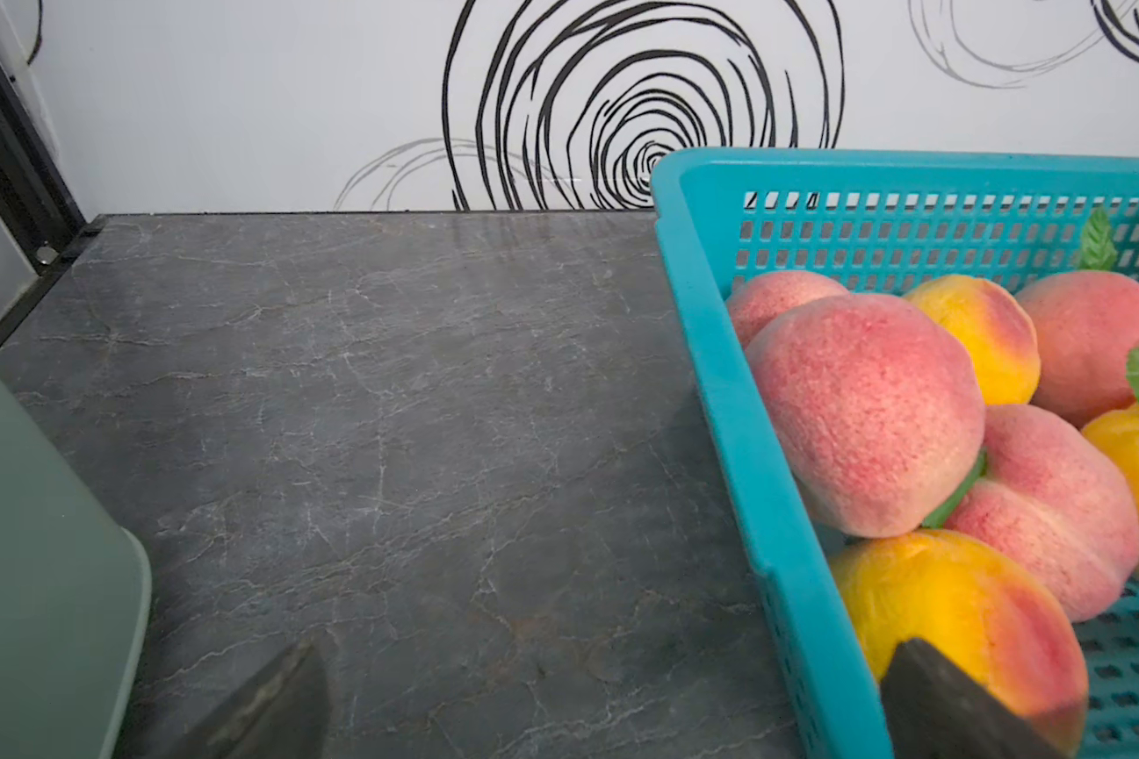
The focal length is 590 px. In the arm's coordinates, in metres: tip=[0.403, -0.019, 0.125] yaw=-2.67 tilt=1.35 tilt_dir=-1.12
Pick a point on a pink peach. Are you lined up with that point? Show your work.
Pink peach: pixel (864, 375)
Spot straight below the gripper: below the image
Offset right in the image ≈ 0.075 m
Offset up in the image ≈ 0.082 m
Image right, in the arm's axes = (cos(yaw), sin(yaw)) = (cos(-2.67), sin(-2.67)) = (-0.891, -0.454)
Image up, in the arm's axes = (-sin(yaw), cos(yaw)) = (0.454, -0.891)
Move = offset right · image right + offset up · image up = 0.075 · (-0.891, -0.454) + 0.082 · (0.454, -0.891) = (-0.030, -0.107) m
New position = tip + move = (0.403, -0.019) + (-0.030, -0.107) = (0.373, -0.126) m
Distance to move = √((-0.030)² + (-0.107)²) = 0.111 m
Lined up (within 0.02 m)? 0.111 ≥ 0.02, so no
